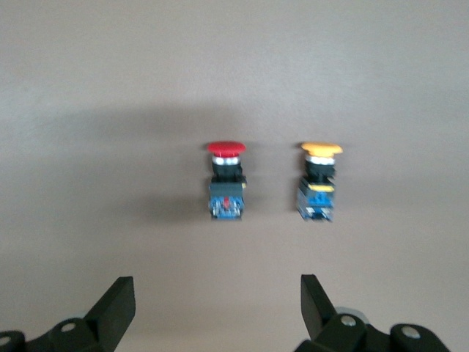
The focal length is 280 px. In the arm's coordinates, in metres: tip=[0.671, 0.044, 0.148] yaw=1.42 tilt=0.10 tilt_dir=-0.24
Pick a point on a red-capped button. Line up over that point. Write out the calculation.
Red-capped button: at (226, 180)
Spot straight below the gripper: (225, 207)
Offset right in the picture ≈ 0.001 m
Offset up in the picture ≈ 0.027 m
Picture right, in the arm's axes = (cos(yaw), sin(yaw)) = (cos(1.42), sin(1.42)) = (0.150, 0.989)
Picture up, in the arm's axes = (-sin(yaw), cos(yaw)) = (-0.989, 0.150)
Move = offset right × picture right + offset up × picture up = 0.001 × (0.150, 0.989) + 0.027 × (-0.989, 0.150) = (-0.027, 0.005) m
Goal = tip + move = (0.671, 0.044) + (-0.027, 0.005) = (0.644, 0.049) m
Distance to move = √((-0.027)² + 0.005²) = 0.027 m
Lined up already (within 0.02 m)? 0.027 ≥ 0.02, so no
